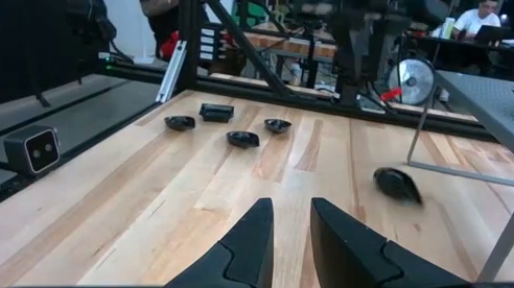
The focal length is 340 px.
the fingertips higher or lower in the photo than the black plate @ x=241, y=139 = lower
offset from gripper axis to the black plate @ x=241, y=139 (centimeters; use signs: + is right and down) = (-5.1, 10.2)
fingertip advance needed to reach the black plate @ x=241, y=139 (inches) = 16.7
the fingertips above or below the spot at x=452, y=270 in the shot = above
